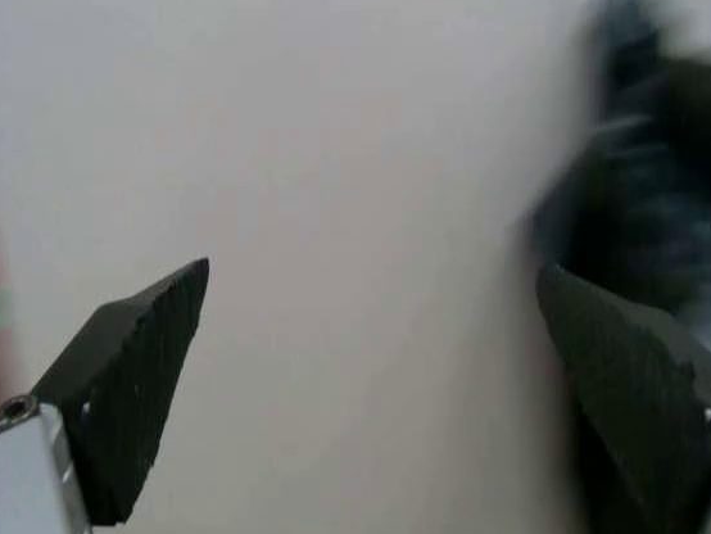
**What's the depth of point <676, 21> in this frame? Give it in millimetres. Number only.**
407

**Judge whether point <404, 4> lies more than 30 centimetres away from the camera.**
yes

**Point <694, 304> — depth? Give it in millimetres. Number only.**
358

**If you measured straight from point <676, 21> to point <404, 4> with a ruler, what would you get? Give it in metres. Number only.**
0.261

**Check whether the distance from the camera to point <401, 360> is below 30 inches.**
yes

